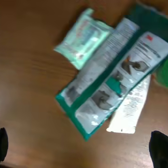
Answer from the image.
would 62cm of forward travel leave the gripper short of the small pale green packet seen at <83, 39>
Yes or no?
no
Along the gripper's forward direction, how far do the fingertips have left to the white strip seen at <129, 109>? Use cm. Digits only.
22.2
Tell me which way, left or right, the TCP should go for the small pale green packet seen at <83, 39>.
right
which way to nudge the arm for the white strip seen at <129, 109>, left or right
right
